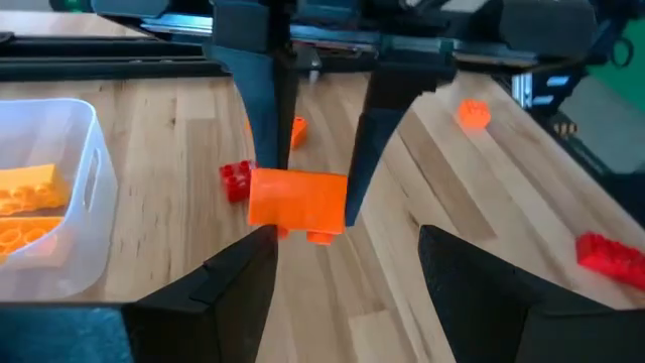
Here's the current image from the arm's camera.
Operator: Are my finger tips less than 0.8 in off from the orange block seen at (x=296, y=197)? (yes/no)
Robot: no
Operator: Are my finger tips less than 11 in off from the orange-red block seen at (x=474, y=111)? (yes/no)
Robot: no
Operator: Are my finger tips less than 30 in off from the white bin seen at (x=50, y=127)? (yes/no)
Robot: yes
